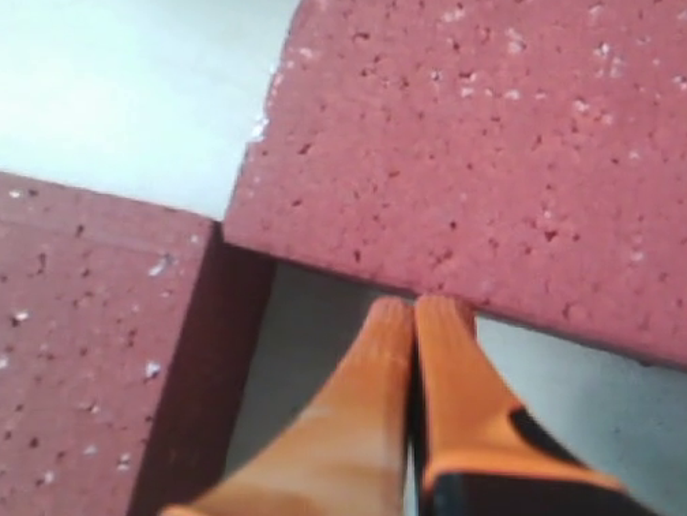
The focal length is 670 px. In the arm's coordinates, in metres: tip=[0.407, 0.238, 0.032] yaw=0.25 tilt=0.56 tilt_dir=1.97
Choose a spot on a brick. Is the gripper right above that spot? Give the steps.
Brick: pixel (124, 311)
Going straight down, the gripper lands at: (417, 346)
Offset right in the image ~ -0.054 m
Offset up in the image ~ 0.006 m
Image right, in the arm's axes = (cos(yaw), sin(yaw)) = (cos(0.25), sin(0.25)) = (0.969, 0.247)
Image up, in the arm's axes = (-sin(yaw), cos(yaw)) = (-0.247, 0.969)
Move = offset right * image right + offset up * image up = -0.054 * (0.969, 0.247) + 0.006 * (-0.247, 0.969) = (-0.054, -0.008) m
Goal = tip + move = (0.407, 0.238) + (-0.054, -0.008) = (0.353, 0.230) m
Distance to move = sqrt((-0.054)**2 + (-0.008)**2) = 0.055 m
Lined up (within 0.02 m)? 0.055 >= 0.02, so no
